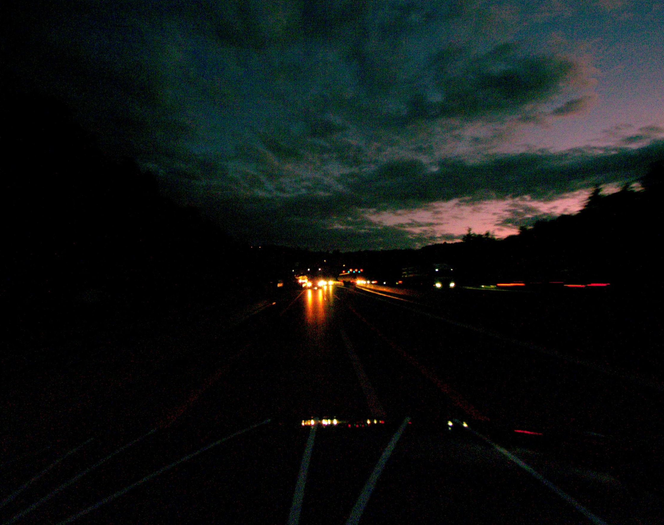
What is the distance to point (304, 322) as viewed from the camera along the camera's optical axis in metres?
10.4

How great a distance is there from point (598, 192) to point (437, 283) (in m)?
24.9

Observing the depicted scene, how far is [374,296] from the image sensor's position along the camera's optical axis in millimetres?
24034

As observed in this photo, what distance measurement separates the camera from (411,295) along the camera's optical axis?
16734 millimetres

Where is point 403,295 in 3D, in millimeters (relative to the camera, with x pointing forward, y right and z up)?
(18334, 4750, -2248)

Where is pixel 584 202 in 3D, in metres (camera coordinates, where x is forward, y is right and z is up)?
(41.07, 35.61, 8.30)

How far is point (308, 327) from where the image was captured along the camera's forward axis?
30.5ft

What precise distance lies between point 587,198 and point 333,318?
156ft

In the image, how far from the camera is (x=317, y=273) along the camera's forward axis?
48.2m

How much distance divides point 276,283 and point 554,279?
48486 mm

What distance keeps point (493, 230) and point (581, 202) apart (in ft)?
105

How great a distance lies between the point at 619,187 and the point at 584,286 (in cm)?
2329

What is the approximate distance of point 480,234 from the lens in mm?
81286

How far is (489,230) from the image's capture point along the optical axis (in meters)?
76.7

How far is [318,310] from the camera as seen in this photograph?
14.2 m

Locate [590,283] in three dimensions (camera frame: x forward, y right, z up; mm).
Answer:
(27032, 24508, -2052)

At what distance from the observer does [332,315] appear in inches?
480

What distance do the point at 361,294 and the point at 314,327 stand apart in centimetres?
1755
